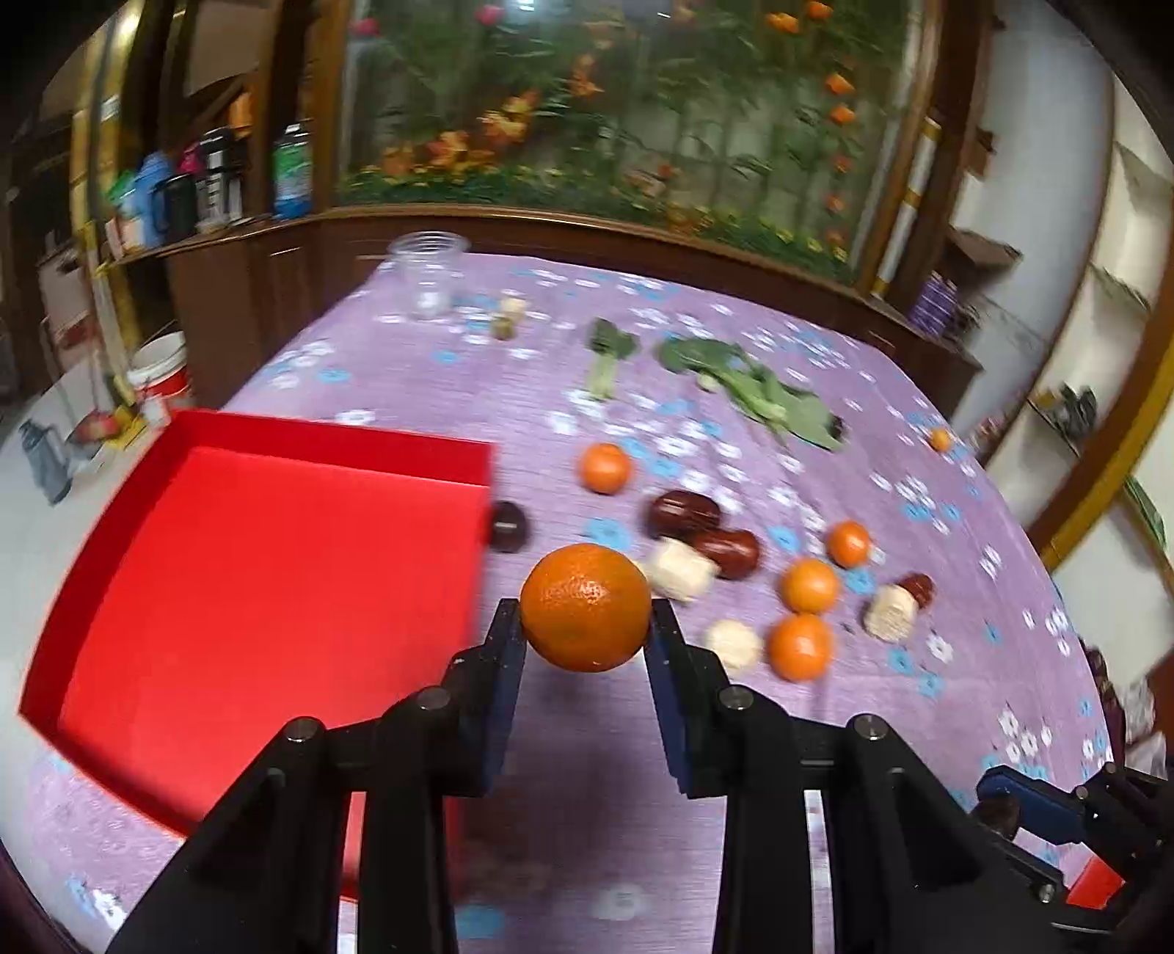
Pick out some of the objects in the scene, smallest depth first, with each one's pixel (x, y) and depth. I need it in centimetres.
dark brown round fruit: [509, 530], 23.3 cm
dark brown round fruit: [678, 514], 25.1 cm
clear plastic jar: [426, 263], 39.1 cm
green leafy vegetable: [753, 387], 41.8 cm
green leafy vegetable: [611, 345], 43.1 cm
blue bottle: [292, 162], 83.9 cm

